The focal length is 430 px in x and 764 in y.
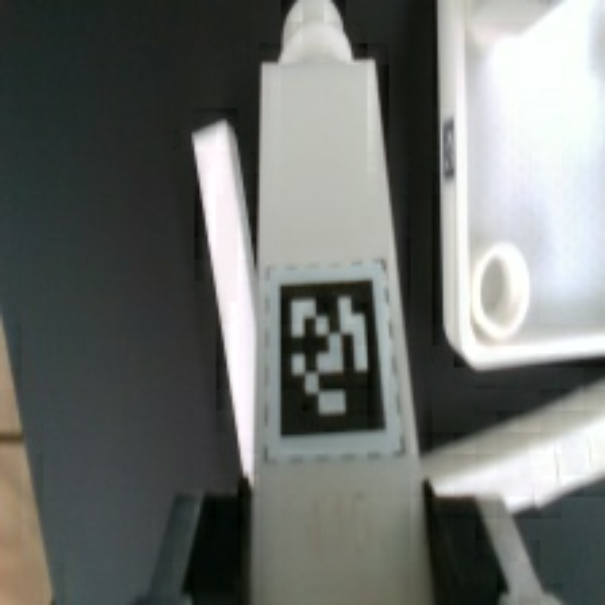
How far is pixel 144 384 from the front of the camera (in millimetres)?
292

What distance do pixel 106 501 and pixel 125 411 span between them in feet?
0.13

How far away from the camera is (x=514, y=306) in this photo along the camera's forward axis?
26.9 cm

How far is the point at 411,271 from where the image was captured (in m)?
0.28

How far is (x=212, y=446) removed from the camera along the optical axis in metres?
0.29

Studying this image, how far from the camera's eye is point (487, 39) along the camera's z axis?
0.27 metres

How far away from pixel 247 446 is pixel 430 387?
0.407 ft

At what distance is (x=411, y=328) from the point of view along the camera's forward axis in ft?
0.93

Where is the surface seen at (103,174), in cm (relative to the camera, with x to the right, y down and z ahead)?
(-13.4, -4.6, 28.3)

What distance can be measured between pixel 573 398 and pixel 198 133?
263 mm

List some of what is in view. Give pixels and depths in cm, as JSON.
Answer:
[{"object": "tabletop", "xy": [511, 401], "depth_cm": 28.7}]

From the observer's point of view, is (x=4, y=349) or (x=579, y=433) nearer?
(x=579, y=433)

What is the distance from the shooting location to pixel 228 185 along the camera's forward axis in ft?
0.84

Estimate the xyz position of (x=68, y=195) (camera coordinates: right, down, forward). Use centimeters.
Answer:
(-15.8, -3.8, 28.4)

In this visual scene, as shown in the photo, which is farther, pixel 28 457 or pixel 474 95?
pixel 28 457

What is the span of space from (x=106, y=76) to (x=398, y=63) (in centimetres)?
18.9

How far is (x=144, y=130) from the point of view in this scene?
0.918ft
